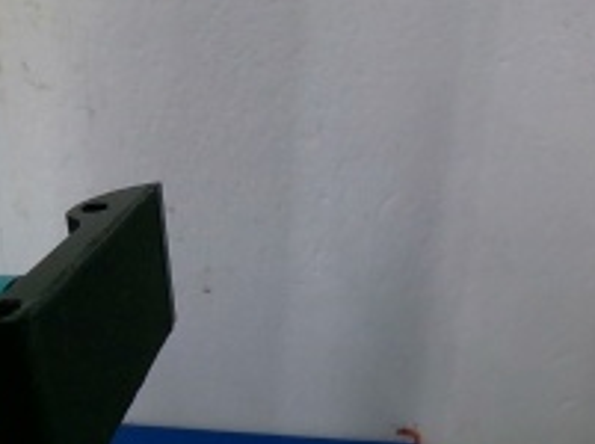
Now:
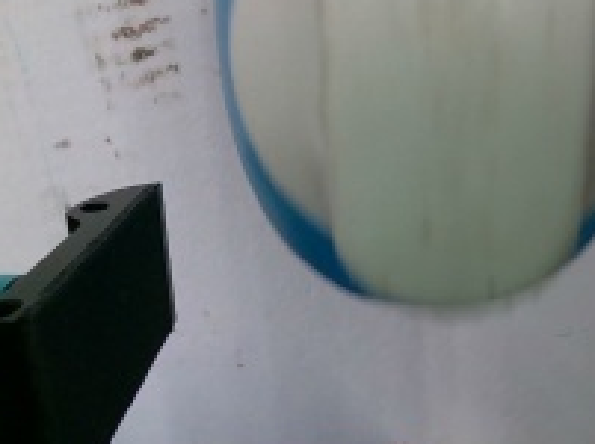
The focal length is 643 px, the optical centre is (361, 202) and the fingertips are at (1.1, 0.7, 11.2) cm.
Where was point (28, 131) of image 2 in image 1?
out of view
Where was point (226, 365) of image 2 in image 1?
[191, 292]
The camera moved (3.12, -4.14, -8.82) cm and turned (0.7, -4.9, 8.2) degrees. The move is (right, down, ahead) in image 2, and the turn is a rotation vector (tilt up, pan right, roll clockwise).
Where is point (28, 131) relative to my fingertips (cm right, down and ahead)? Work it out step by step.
Same point in image 1: out of view, so can't triangulate
Depth by eye ≈ 30.6 cm
Right of the camera ≈ -16.0 cm
Down from the camera ≈ -3.4 cm
Offset = (right, down, depth) - fingertips = (-16.0, -3.4, 30.6) - (1.1, 0.7, 11.2) = (-17.1, -4.1, 19.4) cm
Between the fingers? no
